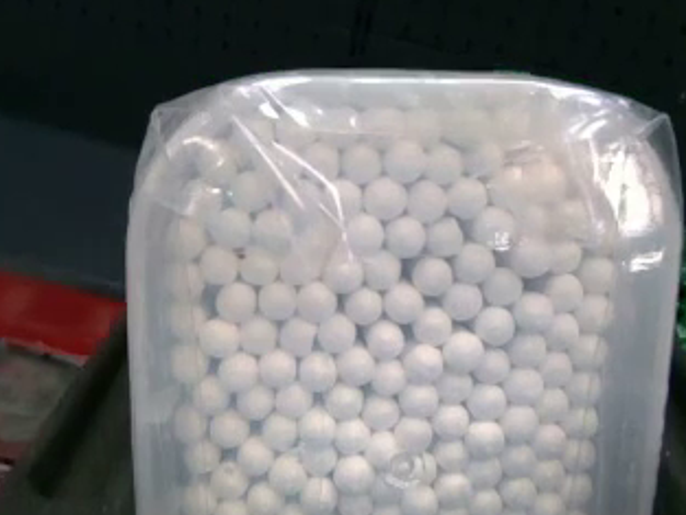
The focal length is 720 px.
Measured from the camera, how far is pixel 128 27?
600 mm

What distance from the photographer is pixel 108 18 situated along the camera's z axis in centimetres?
60.1

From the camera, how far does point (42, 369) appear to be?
2.555 ft

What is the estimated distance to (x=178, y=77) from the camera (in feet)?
2.019

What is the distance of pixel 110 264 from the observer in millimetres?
402

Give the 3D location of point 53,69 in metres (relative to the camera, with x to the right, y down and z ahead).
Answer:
(-0.244, -0.158, 0.617)

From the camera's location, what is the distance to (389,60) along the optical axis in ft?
1.922

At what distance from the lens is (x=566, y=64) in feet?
1.878

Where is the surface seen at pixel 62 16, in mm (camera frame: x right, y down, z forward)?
(-231, -198, 605)

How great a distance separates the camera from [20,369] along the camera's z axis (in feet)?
2.549

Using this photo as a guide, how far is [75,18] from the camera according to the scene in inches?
23.78

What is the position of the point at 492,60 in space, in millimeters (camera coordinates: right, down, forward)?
(115, -151, 576)
